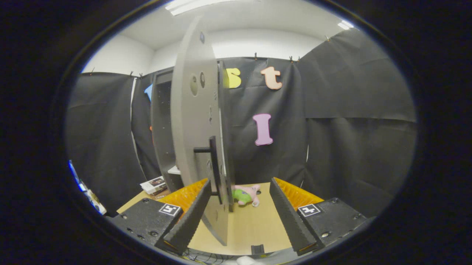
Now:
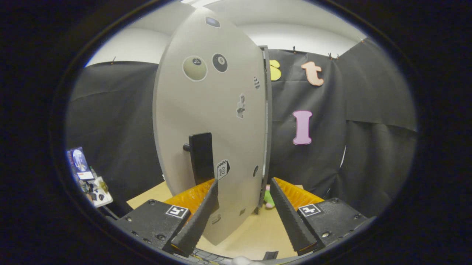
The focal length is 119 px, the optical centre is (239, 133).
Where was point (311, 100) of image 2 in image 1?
[270, 103]
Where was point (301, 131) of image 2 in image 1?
[262, 133]
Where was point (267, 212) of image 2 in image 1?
[241, 210]
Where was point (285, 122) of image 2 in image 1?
[246, 125]
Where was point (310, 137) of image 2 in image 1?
[271, 137]
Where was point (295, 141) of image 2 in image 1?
[257, 142]
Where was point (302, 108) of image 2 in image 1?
[261, 112]
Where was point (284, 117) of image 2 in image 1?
[245, 121]
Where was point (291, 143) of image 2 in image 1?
[254, 145]
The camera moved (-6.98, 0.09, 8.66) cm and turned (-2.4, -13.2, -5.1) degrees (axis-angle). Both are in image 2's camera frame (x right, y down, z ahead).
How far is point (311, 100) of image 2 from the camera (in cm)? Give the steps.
In image 1: (270, 103)
Lens distortion: too large to triangulate
Depth ≈ 78.2 cm
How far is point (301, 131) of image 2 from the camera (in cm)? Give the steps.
In image 1: (262, 133)
Lens distortion: too large to triangulate
Depth ≈ 85.5 cm
